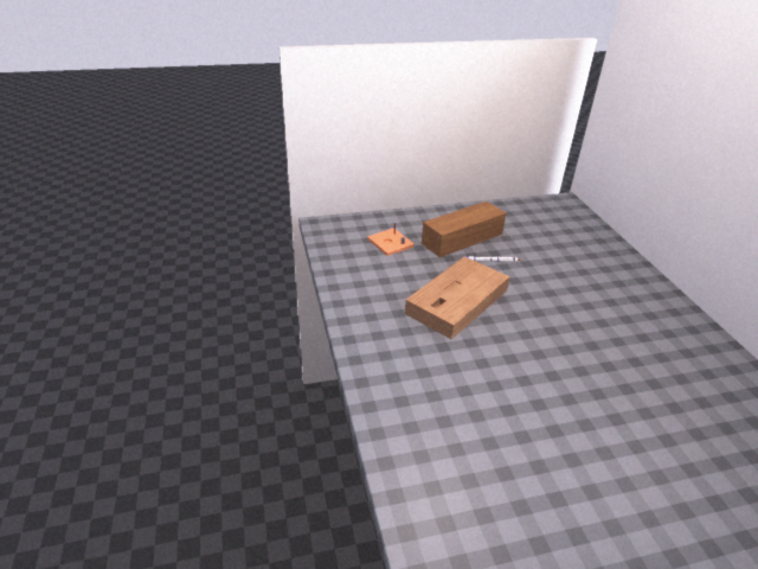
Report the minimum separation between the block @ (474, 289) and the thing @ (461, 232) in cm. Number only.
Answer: 6.6
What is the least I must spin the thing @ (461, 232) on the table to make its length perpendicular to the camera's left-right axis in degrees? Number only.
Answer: 55
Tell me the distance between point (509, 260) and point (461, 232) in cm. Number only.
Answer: 13.1
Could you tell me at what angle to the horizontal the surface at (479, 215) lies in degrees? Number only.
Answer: 1
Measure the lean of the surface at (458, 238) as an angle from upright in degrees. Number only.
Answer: 0
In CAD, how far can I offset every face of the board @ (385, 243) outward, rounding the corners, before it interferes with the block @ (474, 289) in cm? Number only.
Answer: 14.2
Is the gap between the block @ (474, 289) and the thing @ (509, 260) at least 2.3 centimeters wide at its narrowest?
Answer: Yes
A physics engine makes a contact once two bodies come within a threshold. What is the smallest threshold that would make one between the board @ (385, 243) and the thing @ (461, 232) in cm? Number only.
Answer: 2.3
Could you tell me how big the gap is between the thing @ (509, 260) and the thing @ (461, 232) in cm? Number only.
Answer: 3.2
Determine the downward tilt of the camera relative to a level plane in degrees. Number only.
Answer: 37
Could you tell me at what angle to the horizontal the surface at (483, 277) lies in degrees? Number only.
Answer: 0
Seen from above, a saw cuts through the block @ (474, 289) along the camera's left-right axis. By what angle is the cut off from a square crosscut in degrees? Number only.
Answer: 39
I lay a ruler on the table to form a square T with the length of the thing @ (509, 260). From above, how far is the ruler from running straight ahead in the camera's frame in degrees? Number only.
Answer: 1
